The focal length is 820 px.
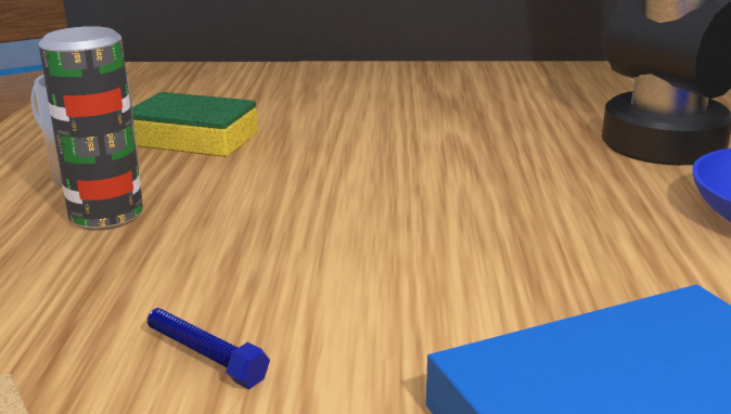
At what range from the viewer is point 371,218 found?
585 millimetres

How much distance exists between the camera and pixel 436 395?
0.38 m

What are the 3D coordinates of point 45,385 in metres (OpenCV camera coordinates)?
(-0.163, 0.091, 0.411)

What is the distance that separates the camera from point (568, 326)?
404 millimetres

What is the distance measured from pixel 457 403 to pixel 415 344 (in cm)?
8.3

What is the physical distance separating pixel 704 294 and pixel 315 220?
10.30 inches

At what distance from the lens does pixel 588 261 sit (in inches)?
20.74

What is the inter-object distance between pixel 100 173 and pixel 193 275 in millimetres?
104

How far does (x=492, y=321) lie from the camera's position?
1.525ft

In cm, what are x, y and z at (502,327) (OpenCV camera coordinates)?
(7.6, 6.7, 45.9)

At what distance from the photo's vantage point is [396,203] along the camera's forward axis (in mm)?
608

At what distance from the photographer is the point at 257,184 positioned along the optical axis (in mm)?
640

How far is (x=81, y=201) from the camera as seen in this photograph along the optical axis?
556 mm

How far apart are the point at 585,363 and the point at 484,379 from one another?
0.160 ft

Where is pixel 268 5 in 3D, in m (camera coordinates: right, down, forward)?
(-0.113, -0.234, 0.946)

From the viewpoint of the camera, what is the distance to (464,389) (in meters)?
0.36
